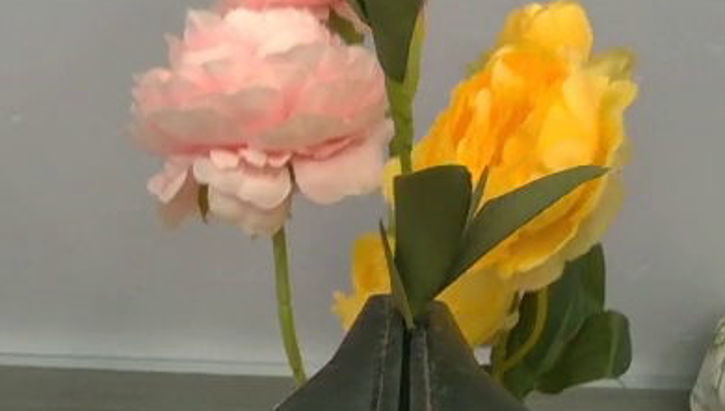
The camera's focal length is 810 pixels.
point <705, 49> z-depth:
570 millimetres.
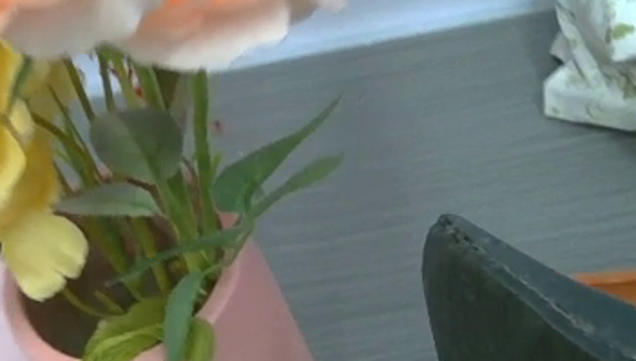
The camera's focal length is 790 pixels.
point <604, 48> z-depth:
571 millimetres.
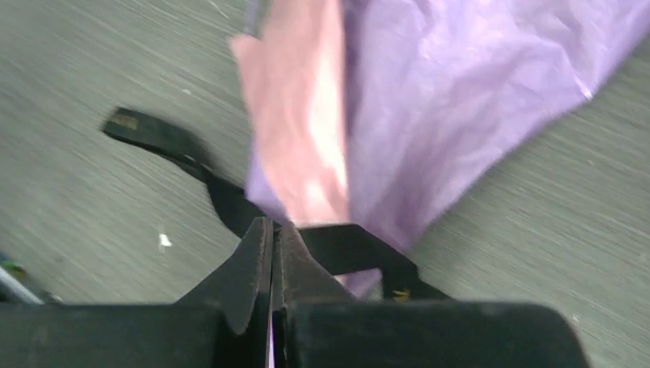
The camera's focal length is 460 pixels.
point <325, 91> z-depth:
294 millimetres.
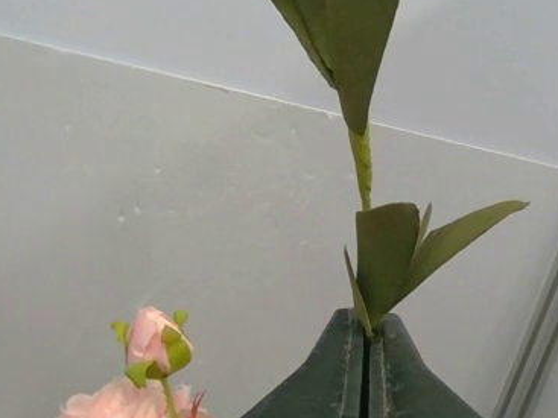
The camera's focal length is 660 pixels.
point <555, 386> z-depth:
686 millimetres.
